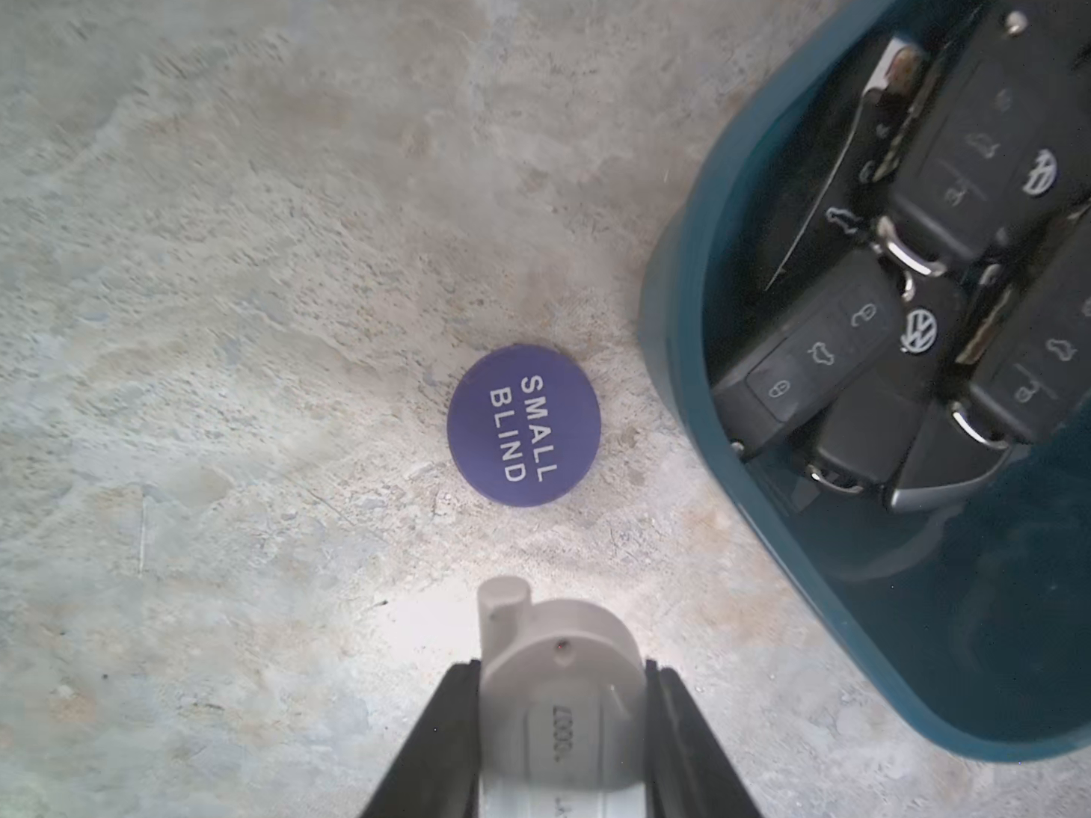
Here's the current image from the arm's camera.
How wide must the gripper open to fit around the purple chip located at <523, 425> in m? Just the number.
0.046

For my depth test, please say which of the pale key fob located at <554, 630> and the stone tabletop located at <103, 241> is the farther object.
stone tabletop

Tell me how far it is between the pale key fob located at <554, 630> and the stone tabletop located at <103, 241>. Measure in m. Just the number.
0.151

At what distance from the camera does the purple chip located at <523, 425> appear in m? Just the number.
0.151

